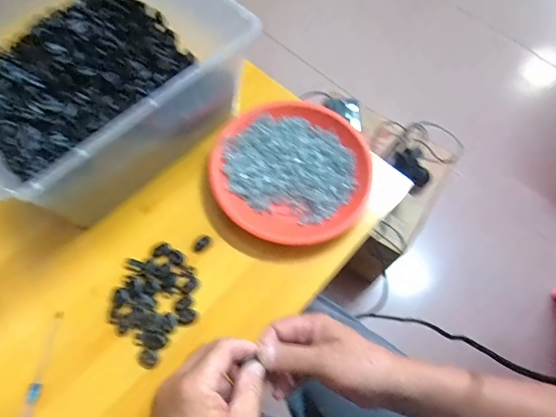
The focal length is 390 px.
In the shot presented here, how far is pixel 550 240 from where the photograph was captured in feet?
3.473

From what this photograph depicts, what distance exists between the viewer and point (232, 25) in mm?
434

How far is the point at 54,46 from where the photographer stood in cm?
51.5

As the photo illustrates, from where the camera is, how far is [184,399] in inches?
11.14

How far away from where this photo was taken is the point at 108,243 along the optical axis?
460mm

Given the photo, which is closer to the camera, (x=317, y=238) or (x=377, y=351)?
(x=377, y=351)

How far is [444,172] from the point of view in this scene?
2.708 ft

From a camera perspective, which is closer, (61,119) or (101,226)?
(101,226)

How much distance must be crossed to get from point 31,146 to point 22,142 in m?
0.014

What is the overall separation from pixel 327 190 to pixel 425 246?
92.2cm

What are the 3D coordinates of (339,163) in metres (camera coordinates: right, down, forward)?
(0.078, -0.057, 0.495)

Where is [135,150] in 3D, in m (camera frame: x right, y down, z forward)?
(-0.157, -0.064, 0.436)

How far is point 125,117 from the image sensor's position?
0.355m

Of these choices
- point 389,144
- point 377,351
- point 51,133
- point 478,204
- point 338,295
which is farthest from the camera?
point 478,204

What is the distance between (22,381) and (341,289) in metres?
0.773

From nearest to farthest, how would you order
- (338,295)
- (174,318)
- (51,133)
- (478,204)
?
1. (174,318)
2. (51,133)
3. (338,295)
4. (478,204)

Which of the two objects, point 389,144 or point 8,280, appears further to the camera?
point 389,144

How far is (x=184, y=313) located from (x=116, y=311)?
0.235ft

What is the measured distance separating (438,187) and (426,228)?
49.8 cm

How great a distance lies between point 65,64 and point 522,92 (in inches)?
64.95

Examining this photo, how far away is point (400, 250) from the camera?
2.481ft

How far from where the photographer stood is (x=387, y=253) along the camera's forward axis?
762mm

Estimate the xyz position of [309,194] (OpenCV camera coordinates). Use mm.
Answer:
(39, -17, 479)
